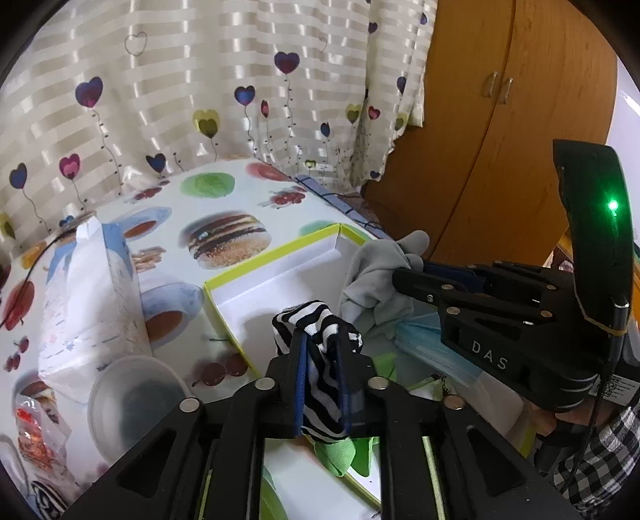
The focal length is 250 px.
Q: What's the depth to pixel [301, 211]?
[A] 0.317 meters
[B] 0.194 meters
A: [A]
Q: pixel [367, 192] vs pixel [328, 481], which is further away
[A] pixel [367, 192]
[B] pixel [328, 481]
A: [A]
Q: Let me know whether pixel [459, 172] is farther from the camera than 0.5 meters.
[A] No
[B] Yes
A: [B]
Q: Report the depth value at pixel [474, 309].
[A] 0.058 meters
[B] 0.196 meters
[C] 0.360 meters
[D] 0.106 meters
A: [D]
